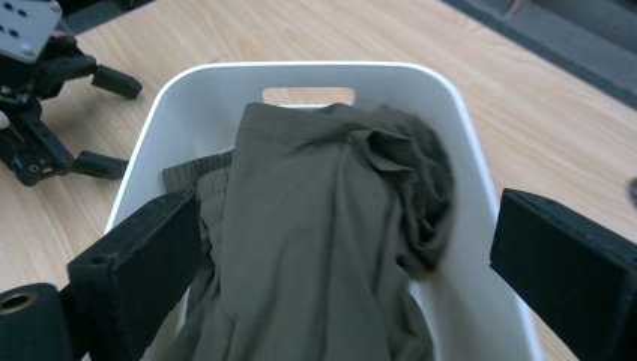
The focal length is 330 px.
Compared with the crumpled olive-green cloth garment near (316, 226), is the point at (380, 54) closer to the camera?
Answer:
No.
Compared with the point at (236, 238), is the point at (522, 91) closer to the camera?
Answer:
No.
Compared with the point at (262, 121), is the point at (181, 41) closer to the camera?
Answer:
No.
